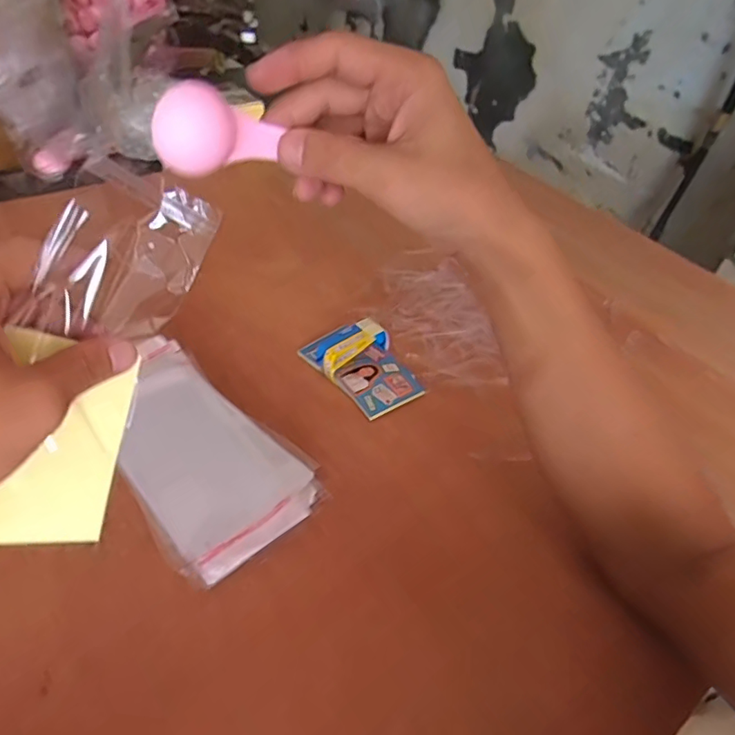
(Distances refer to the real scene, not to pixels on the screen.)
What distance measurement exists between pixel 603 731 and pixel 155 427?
33.2 cm

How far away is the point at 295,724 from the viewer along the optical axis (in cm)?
27.4

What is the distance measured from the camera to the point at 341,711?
28.0cm

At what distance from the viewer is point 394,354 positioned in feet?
1.650

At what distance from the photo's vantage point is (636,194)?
118.1 centimetres

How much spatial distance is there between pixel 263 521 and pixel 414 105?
0.823ft

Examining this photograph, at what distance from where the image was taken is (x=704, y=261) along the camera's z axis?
1.104 m

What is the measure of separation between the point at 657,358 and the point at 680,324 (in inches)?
2.74

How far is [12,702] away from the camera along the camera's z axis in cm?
27.4

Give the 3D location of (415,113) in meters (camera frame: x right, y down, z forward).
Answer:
(0.022, -0.115, 0.238)

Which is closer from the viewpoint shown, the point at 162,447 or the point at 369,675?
the point at 369,675

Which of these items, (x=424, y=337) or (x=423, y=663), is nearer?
(x=423, y=663)

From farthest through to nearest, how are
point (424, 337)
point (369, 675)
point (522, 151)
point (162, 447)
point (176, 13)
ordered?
point (522, 151) > point (176, 13) > point (424, 337) > point (162, 447) > point (369, 675)

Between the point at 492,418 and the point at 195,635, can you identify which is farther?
the point at 492,418

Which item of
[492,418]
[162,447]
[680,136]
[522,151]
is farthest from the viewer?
[522,151]

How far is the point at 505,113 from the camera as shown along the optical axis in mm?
1452

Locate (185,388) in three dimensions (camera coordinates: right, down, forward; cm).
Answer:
(-13.8, 1.6, 39.9)

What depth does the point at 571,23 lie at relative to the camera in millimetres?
1208

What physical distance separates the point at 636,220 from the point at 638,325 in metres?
0.745

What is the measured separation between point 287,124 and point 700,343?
1.700ft

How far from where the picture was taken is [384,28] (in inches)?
71.49

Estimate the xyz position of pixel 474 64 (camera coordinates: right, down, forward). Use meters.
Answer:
(0.304, -0.862, 1.495)

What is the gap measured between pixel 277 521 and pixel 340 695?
10.2 cm
